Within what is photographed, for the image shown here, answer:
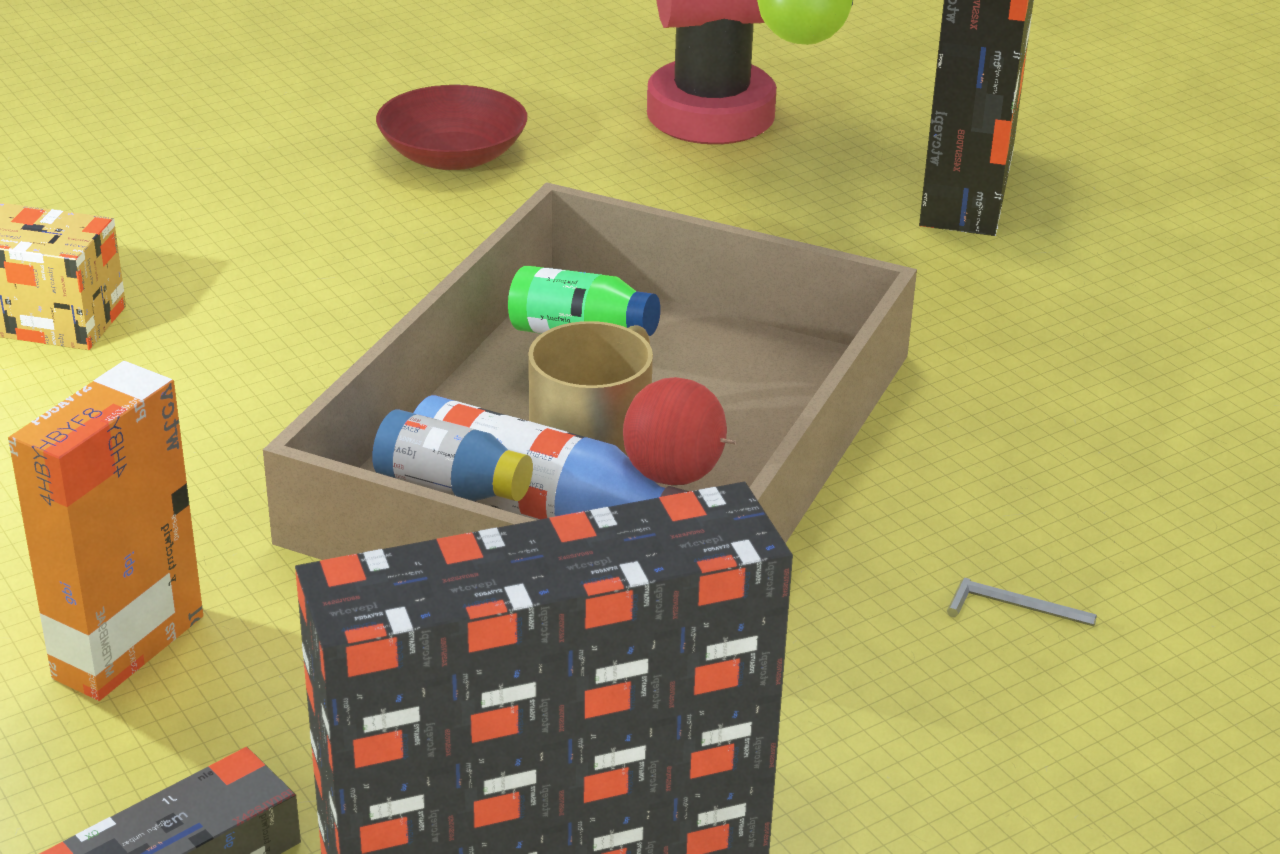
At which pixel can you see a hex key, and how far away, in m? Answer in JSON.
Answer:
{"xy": [1016, 601], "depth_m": 1.316}

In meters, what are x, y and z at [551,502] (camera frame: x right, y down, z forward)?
(-0.057, 0.048, 1.337)

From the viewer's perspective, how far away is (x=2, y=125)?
6.042 feet

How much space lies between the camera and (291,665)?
1258 millimetres

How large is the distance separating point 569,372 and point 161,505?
333mm

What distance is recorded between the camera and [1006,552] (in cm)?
136.5

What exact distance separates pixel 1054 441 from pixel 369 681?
738mm

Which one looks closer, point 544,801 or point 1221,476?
point 544,801

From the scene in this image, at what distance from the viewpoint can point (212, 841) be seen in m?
1.089

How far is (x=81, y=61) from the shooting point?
1954mm

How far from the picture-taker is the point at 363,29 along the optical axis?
2027 millimetres

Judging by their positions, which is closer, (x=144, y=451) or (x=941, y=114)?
(x=144, y=451)

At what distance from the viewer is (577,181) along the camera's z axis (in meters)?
1.778

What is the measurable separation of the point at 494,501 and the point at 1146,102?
0.873 m

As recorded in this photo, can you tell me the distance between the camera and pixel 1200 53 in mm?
2023

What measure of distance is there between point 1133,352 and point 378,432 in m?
0.592

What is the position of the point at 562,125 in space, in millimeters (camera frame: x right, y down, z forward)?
(-69, -269, 1865)

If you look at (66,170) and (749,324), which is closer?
(749,324)

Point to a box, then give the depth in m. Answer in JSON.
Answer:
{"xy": [108, 527], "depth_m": 1.184}
